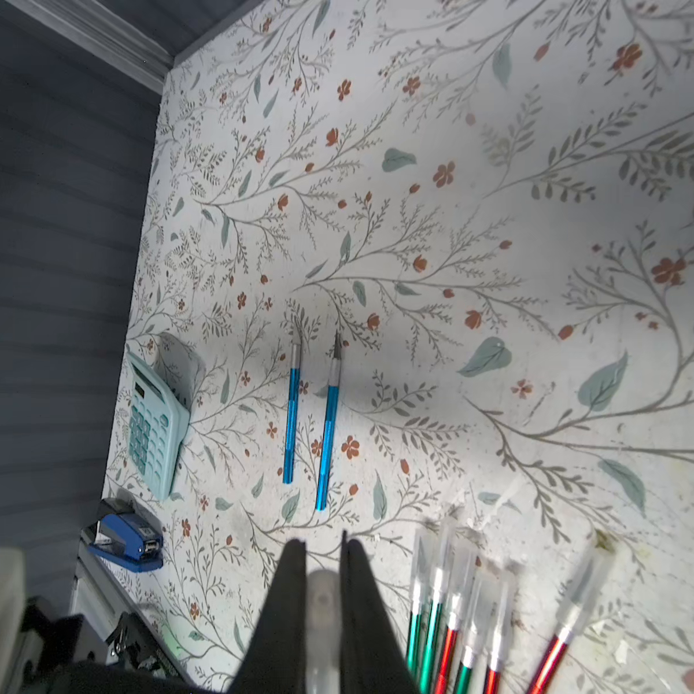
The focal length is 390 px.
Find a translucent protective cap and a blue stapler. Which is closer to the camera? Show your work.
Translucent protective cap: pixel (594, 567), depth ≈ 19.6 cm
Blue stapler: pixel (128, 541), depth ≈ 47.2 cm
Compare the depths: 19.6 < 47.2
Answer: translucent protective cap
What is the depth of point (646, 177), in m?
0.20
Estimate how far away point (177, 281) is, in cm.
51.6
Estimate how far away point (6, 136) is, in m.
0.52
